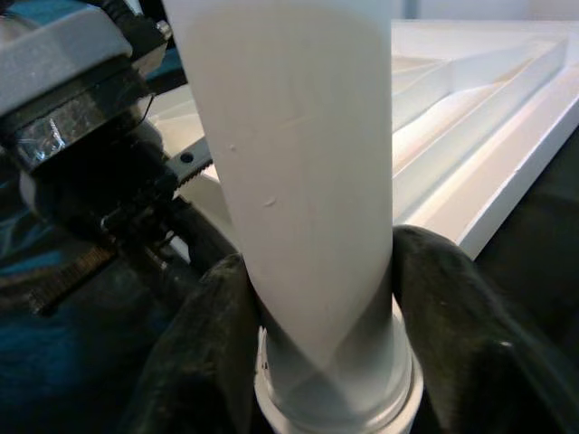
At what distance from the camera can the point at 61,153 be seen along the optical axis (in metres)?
0.103

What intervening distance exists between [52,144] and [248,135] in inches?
2.47

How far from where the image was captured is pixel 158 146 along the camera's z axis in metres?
0.134

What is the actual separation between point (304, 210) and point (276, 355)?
0.041 m

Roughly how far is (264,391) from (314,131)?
7.0cm

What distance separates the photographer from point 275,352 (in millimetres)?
88

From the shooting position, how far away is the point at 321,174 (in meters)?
0.066

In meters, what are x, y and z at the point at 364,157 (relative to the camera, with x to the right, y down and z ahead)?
(0.014, -0.010, 0.068)

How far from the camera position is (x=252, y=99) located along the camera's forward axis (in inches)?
2.48

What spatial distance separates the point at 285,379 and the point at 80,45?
0.325ft

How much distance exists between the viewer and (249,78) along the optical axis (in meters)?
0.062

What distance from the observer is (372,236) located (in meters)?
0.074

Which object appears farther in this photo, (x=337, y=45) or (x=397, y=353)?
(x=397, y=353)

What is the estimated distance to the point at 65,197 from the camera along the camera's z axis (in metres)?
0.123

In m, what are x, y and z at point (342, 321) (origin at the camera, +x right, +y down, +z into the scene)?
(0.011, 0.024, 0.079)

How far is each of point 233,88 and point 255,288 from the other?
4.1cm

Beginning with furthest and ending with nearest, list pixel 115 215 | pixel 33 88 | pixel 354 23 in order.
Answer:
pixel 115 215
pixel 33 88
pixel 354 23

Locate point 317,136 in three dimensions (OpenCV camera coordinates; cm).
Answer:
(0.5, -1.3, 6.4)

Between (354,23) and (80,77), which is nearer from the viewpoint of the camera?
(354,23)

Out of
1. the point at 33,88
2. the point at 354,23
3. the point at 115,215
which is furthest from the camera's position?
the point at 115,215

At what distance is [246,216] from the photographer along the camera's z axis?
0.240ft

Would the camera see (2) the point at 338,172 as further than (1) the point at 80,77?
No
